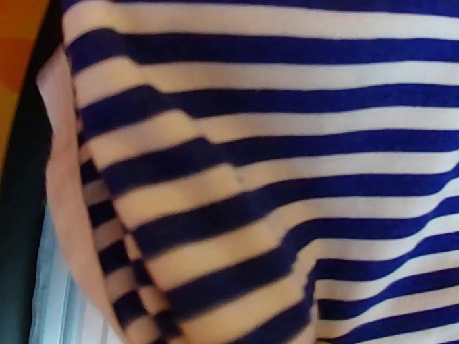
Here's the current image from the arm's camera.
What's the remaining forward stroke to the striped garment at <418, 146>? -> 1.1 in
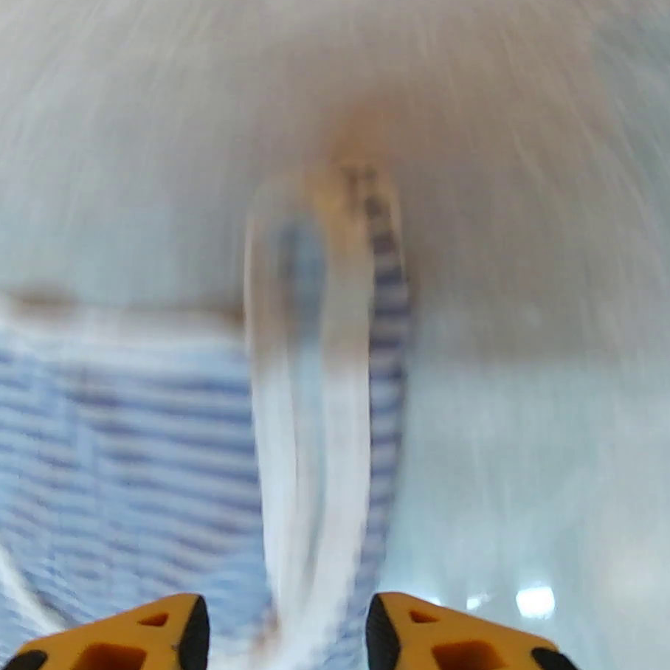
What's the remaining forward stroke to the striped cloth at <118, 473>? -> 2.6 in
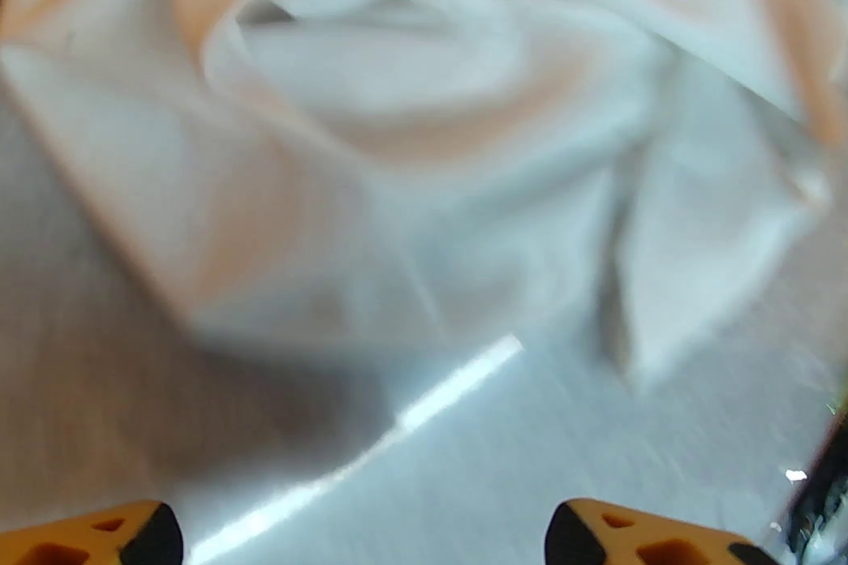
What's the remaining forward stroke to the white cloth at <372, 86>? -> 2.3 in
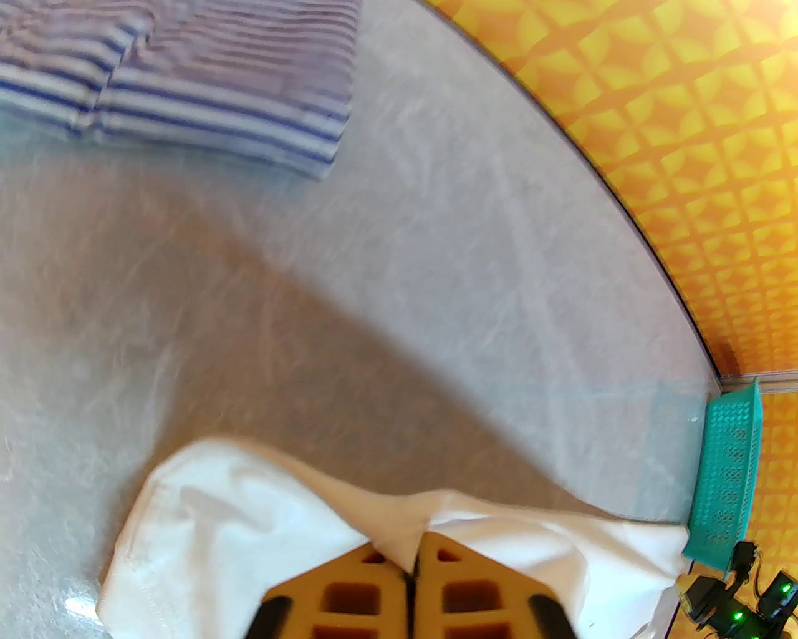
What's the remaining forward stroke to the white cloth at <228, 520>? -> 1.4 in
